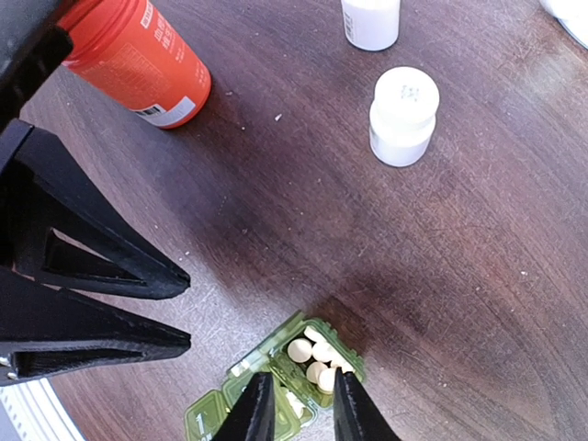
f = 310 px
Query: Would sliding the white bottle at (370, 20) a little rightward in the image bring it nearer to the orange bottle at (130, 52)? Answer in JSON.
Result: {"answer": "no"}
Query: Making a two-panel strip of the orange bottle at (130, 52) and the white bottle at (370, 20) arranged as they are in the photo, which panel goes on the left, the white bottle at (370, 20) or the orange bottle at (130, 52)? Answer in JSON.
Result: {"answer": "the orange bottle"}
